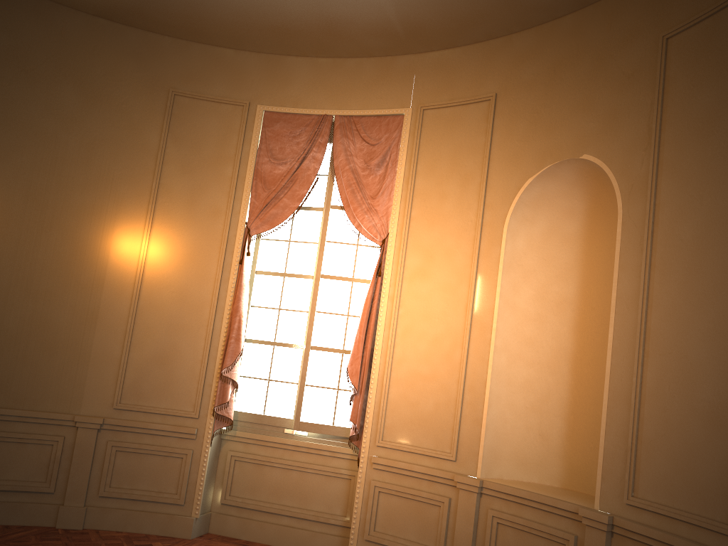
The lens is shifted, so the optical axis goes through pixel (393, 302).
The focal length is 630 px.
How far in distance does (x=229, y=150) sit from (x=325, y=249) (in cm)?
124

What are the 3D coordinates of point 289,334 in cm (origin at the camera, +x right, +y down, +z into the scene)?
(-91, 29, 556)

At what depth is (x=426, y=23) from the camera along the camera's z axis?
492 centimetres

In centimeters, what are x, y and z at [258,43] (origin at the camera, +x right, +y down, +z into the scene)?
(-119, -228, 556)

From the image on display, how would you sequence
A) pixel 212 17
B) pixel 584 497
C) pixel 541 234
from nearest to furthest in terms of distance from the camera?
pixel 584 497 < pixel 541 234 < pixel 212 17

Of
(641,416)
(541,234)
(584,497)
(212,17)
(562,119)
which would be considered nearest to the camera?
(641,416)

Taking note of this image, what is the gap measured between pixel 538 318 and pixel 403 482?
5.24 feet

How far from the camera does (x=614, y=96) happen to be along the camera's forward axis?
13.6 feet

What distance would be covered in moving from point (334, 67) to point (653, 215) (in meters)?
3.23

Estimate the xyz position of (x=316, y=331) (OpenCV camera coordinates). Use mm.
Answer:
(-660, 253, 5395)

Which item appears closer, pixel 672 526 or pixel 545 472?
pixel 672 526

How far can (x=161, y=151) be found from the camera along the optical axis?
18.0 feet

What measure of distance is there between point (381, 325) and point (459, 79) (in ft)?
6.90

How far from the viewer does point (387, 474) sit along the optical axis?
4853mm

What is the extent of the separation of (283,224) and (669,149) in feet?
10.3

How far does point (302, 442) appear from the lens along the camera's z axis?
5332 millimetres

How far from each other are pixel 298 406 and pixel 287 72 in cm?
298

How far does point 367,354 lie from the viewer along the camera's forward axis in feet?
16.5

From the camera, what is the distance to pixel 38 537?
15.4 feet

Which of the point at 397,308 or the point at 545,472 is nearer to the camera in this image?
the point at 545,472

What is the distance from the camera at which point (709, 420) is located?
10.3 feet

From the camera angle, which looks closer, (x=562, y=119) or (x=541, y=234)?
(x=562, y=119)

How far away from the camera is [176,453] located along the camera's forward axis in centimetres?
525
